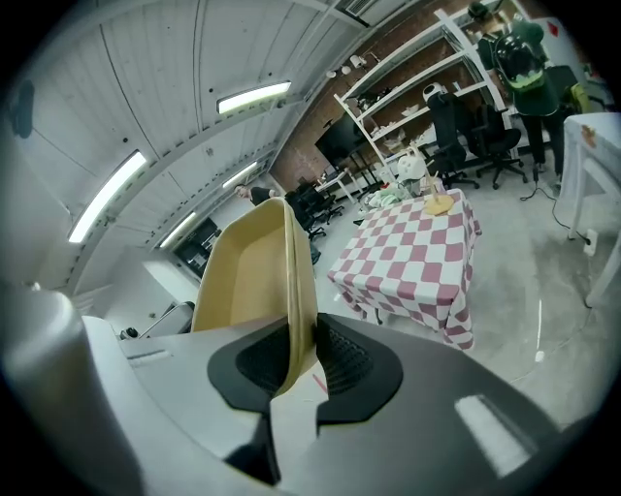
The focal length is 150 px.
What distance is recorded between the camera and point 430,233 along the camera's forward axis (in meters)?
0.52

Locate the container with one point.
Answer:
[247,282]

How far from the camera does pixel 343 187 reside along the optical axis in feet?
10.56

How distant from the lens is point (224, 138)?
2.25 m

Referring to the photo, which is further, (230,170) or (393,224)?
(230,170)

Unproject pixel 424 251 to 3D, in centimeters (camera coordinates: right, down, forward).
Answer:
(43.9, 3.0, 48.8)

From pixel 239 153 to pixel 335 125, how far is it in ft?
8.26

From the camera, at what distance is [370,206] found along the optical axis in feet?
6.62

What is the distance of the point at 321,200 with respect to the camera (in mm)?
3687

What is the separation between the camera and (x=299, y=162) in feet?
14.20

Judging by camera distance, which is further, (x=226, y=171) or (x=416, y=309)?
(x=226, y=171)

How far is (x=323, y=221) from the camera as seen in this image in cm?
386.5

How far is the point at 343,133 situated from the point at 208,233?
204.48 inches

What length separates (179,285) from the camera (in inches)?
114.73

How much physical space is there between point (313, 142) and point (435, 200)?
3.82m

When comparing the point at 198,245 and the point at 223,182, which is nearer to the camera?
the point at 223,182

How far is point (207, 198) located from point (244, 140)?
2.16m

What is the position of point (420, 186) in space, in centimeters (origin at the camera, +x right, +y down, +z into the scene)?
(134.0, -70.6, 149.3)
